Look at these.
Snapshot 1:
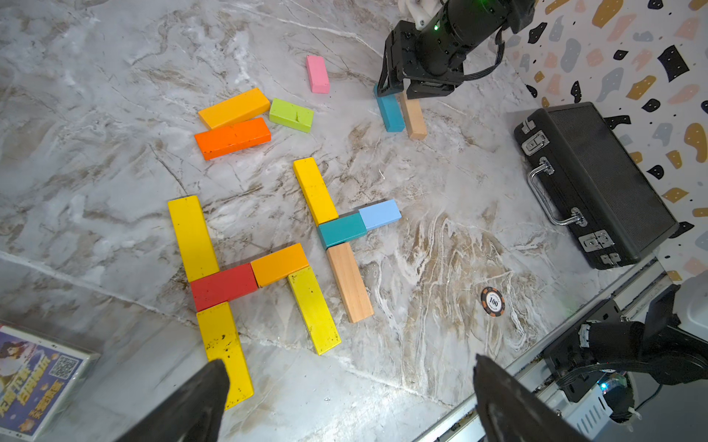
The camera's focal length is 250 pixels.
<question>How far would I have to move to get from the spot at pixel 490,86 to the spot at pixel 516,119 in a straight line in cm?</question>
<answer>9.1 centimetres.</answer>
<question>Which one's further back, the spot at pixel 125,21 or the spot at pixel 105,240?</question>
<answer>The spot at pixel 125,21.</answer>
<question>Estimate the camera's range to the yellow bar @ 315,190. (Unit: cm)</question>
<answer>33.0 centimetres.</answer>
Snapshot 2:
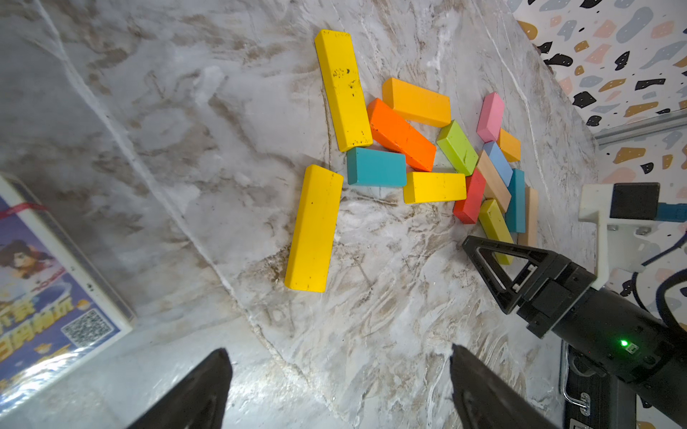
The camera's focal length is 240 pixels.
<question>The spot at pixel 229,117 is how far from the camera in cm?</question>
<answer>17.1 centimetres.</answer>
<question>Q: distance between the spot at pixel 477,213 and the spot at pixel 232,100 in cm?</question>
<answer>29.2 centimetres.</answer>
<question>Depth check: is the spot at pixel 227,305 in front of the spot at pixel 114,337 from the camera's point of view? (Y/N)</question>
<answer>N.</answer>
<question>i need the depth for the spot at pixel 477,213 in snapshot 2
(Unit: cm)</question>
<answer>30.4 centimetres.</answer>
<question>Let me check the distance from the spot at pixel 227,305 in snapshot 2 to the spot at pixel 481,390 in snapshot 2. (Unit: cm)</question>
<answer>15.2 centimetres.</answer>
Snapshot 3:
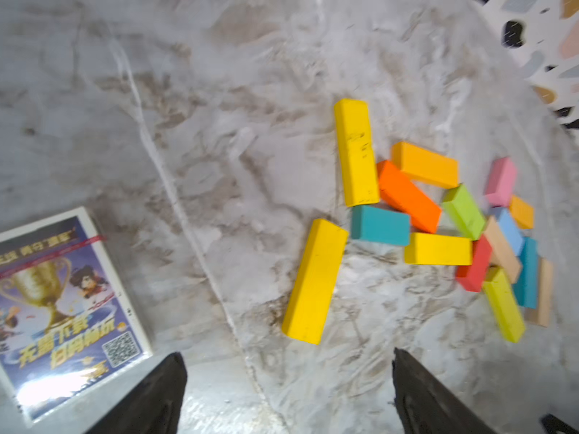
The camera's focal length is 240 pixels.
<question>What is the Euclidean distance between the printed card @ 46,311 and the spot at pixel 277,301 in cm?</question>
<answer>13.4 centimetres.</answer>
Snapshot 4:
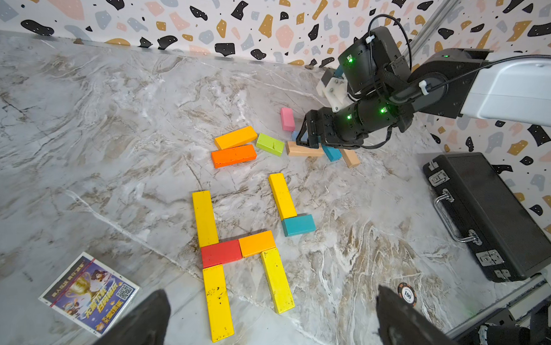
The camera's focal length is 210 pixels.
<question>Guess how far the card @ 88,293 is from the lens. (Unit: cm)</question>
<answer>25.2 centimetres.</answer>
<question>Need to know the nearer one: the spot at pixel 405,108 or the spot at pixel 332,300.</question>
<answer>The spot at pixel 405,108.</answer>
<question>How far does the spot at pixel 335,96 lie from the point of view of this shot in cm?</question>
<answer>42.6 centimetres.</answer>
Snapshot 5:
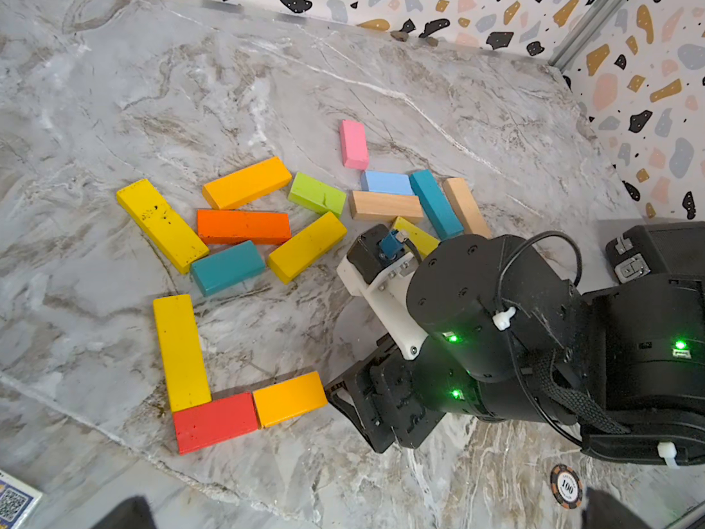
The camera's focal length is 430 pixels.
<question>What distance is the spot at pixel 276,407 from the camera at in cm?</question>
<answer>36.2 centimetres.</answer>
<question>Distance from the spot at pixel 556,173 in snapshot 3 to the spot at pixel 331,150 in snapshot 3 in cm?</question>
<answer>44.1 centimetres.</answer>
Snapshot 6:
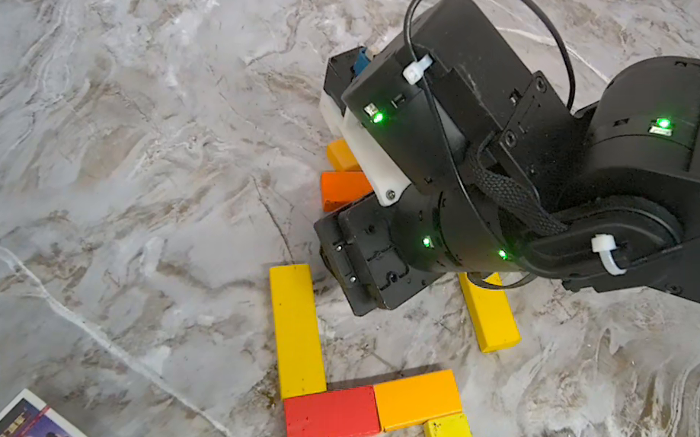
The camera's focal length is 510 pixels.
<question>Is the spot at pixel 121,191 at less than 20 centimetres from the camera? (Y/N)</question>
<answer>N.</answer>
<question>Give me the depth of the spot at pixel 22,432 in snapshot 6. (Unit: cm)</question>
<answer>31.3 centimetres.</answer>
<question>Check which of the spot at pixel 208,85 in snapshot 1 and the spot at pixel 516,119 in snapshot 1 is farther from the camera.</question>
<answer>The spot at pixel 516,119 in snapshot 1.</answer>
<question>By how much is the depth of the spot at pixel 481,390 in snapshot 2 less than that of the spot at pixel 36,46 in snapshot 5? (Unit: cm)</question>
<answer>37.4 centimetres.</answer>
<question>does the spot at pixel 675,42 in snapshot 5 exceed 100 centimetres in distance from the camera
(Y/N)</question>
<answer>N.</answer>
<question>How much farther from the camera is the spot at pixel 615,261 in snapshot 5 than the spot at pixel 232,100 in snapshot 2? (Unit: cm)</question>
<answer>43.7 centimetres.</answer>
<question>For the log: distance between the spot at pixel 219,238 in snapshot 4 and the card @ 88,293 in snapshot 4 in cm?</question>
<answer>17.4 centimetres.</answer>
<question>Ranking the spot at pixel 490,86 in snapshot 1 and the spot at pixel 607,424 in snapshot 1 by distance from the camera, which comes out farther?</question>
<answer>The spot at pixel 490,86 in snapshot 1.</answer>
